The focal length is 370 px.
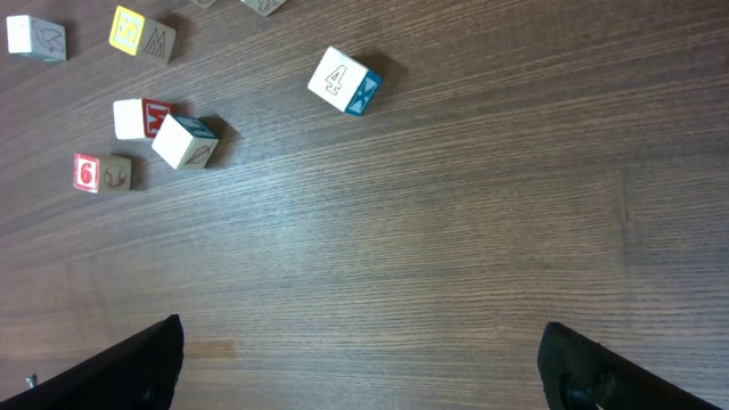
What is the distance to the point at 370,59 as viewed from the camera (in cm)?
25.1

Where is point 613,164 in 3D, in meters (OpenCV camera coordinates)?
(0.145, -0.023, 0.211)

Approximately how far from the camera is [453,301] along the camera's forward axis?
248mm

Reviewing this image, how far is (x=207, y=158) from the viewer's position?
295mm

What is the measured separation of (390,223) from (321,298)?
8.0 centimetres

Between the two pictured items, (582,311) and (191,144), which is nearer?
(582,311)

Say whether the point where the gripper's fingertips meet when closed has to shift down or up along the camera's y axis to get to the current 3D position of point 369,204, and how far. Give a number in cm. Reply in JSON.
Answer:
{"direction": "up", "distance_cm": 3.4}

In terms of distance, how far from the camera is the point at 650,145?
0.204 meters

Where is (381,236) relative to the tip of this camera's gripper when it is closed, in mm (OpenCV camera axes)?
(14, -12, 165)

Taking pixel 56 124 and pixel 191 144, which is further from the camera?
pixel 56 124

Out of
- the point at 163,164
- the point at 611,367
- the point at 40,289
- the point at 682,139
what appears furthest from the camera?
the point at 40,289

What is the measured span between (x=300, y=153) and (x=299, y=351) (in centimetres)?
15.5

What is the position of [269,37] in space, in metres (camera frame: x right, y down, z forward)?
(-0.068, -0.124, 0.273)

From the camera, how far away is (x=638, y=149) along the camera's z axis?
0.206 meters

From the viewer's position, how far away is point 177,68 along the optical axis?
30.3 cm

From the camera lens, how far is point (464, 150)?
9.31 inches

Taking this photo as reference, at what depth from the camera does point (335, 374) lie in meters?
0.282

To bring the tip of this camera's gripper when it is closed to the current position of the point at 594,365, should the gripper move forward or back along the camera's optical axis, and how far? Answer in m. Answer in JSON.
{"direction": "back", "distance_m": 0.022}

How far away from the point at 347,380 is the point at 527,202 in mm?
184

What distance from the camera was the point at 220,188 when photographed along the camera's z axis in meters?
0.300

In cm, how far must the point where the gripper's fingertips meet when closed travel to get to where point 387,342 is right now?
18.4

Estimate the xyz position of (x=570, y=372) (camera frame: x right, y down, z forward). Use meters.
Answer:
(0.046, 0.038, 0.081)

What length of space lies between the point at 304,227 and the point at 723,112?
0.843 ft

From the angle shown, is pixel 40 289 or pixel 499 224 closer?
pixel 499 224

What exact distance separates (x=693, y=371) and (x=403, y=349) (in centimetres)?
16.7

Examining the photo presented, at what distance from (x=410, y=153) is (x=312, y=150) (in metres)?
0.072

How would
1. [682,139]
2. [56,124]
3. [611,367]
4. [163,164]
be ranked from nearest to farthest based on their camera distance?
[611,367] < [682,139] < [163,164] < [56,124]
